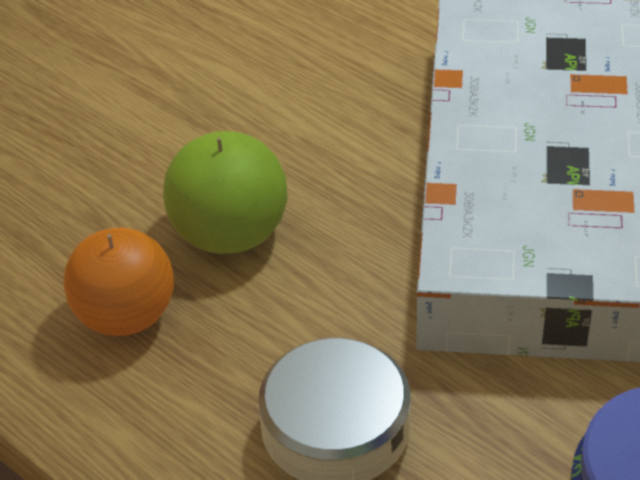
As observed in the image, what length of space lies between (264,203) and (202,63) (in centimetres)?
20.7

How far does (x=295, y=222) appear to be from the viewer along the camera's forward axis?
970mm

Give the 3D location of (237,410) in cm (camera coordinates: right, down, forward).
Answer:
(-4.8, 9.9, 86.9)

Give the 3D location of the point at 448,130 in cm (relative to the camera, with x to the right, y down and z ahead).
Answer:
(8.1, -6.9, 94.5)

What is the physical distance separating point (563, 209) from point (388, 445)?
18.7 centimetres

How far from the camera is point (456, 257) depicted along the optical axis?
870 millimetres

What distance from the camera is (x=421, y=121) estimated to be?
1.031m

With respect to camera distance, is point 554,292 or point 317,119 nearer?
point 554,292

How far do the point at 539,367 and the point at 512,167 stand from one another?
4.97 inches

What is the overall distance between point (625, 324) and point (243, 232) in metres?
0.235

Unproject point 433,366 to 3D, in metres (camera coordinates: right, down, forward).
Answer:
(0.067, 0.075, 0.885)

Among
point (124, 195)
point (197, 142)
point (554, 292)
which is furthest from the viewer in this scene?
point (124, 195)

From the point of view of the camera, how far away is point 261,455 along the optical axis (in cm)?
84.6

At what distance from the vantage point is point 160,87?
1.066m

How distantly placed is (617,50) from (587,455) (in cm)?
39.0

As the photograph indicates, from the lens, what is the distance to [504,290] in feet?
2.794

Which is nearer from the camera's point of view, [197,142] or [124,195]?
[197,142]

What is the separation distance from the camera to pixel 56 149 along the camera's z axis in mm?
1026

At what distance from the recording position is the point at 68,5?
1135mm

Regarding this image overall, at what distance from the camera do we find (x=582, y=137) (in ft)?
3.069

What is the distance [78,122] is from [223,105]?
0.102 meters

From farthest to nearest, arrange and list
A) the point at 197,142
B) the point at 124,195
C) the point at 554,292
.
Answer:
the point at 124,195 → the point at 197,142 → the point at 554,292
